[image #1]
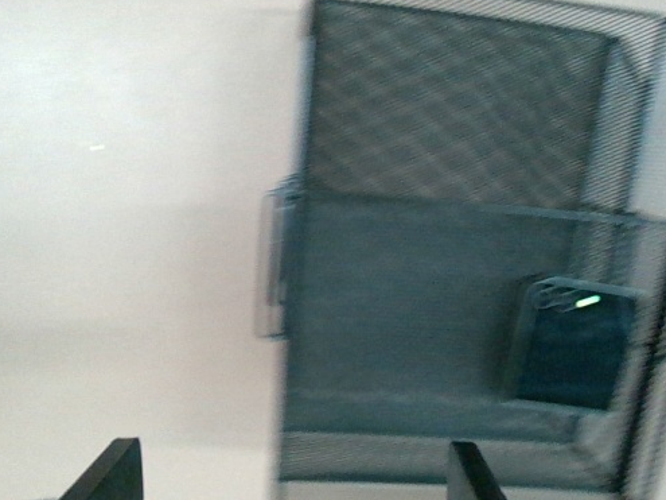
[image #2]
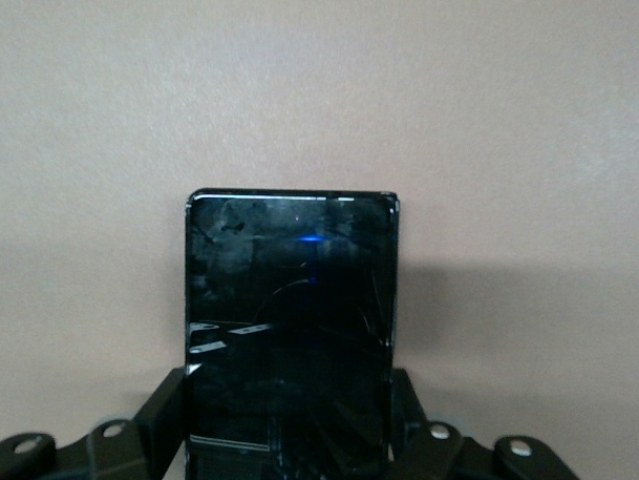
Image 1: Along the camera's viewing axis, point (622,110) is 40.6 cm out.
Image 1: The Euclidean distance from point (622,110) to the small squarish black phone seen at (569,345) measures 20.7 cm.
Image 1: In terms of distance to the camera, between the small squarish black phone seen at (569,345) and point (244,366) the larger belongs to point (244,366).
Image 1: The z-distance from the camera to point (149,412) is 45.9 cm.
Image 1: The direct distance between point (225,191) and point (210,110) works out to 6.4 cm.
